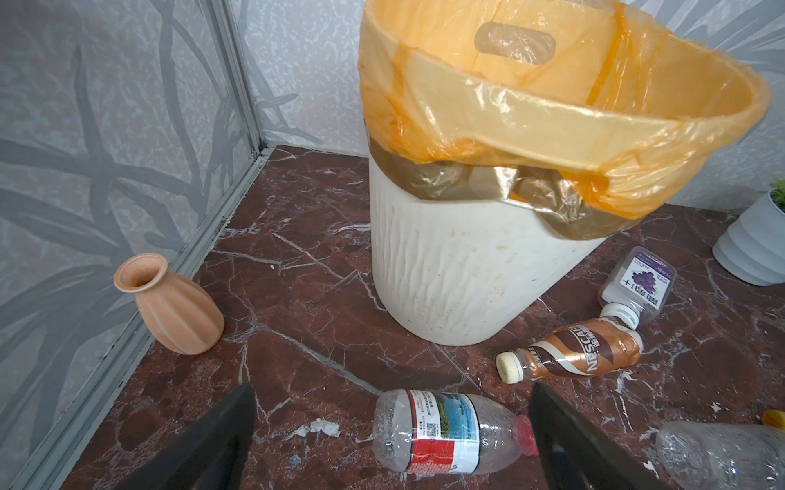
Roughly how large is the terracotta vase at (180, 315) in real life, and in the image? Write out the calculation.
True size ≈ 12.1 cm
Edge pixels: (133, 257), (208, 349)
Size in pixels = √((208 - 133)² + (349 - 257)²) = 119 px
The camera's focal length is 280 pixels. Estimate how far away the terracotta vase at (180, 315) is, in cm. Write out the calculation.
Distance from the camera = focal length × true size / size in pixels = 280 × 12.1 / 119 = 28.5 cm
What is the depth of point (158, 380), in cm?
30.3
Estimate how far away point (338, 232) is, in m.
0.457
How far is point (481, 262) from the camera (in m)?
0.218
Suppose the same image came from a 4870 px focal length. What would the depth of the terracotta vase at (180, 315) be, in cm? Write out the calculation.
Distance from the camera = focal length × true size / size in pixels = 4870 × 12.1 / 119 = 495.2 cm
